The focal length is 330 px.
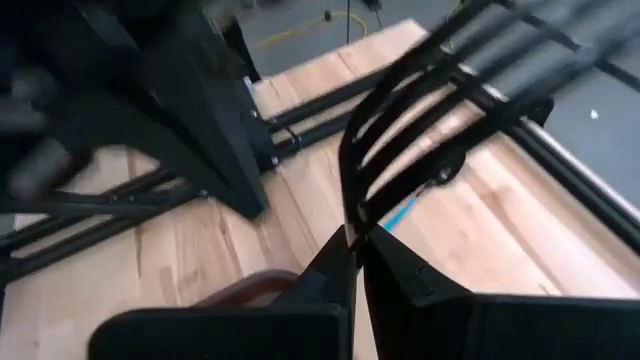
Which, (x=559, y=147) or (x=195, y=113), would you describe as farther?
(x=559, y=147)

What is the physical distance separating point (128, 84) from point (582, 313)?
14.7cm

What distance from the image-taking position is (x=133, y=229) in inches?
18.43

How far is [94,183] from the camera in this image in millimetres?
525

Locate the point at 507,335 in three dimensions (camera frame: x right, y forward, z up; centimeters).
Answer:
(2.0, 3.5, -1.7)

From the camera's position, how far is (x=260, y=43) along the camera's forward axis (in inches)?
83.52

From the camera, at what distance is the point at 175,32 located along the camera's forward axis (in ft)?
0.38

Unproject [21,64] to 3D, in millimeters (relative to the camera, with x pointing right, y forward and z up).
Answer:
(-109, 115, 42)

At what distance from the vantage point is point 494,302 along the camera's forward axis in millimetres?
35

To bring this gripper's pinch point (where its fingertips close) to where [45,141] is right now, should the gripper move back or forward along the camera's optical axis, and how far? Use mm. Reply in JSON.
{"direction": "forward", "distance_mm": 33}

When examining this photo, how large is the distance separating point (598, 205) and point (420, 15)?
2.06 meters

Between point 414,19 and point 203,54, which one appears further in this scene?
point 414,19

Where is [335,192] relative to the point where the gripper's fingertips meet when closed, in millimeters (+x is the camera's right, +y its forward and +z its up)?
(4, 341, 2)

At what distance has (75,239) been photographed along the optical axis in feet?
1.50

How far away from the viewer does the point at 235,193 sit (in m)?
0.14

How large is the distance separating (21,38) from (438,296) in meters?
0.15

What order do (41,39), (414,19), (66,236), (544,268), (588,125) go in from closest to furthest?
1. (41,39)
2. (544,268)
3. (66,236)
4. (588,125)
5. (414,19)

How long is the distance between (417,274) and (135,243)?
1.600 feet

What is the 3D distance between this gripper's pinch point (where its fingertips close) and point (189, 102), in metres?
0.08

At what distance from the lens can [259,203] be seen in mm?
139

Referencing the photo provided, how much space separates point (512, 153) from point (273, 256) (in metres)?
0.35

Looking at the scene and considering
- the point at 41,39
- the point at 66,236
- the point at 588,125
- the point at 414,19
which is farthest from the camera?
the point at 414,19

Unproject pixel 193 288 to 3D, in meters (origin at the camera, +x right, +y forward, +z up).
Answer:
(-0.166, 0.406, -0.136)

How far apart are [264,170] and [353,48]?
1.002ft

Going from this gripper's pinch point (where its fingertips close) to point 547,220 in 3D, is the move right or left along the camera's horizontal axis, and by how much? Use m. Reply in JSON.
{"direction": "right", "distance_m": 0.254}

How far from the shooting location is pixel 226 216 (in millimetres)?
456

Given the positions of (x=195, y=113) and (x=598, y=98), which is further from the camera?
(x=598, y=98)
